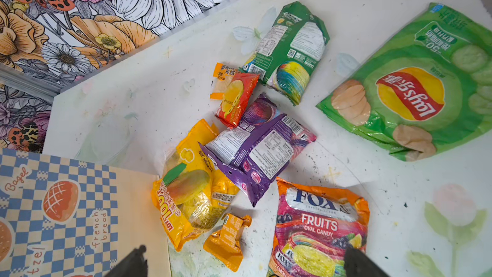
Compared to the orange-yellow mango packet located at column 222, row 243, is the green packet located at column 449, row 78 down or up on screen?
Up.
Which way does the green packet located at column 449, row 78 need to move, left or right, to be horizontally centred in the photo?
Left.
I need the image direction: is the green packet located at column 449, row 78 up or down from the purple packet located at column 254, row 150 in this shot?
Up.
